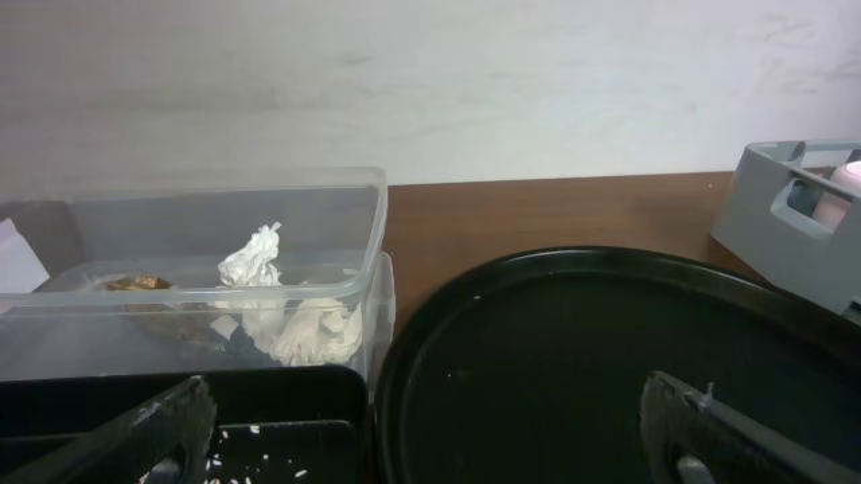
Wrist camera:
Can you confirm the black tray at x=528, y=351 lies to the right of the end effector? Write 1 for yes and 0 for no.
Answer: 1
Advance the TCP 30 cm along its approach direction: would it remain short of the black tray at x=528, y=351? Write 1 for yes and 0 for no.
Answer: 0
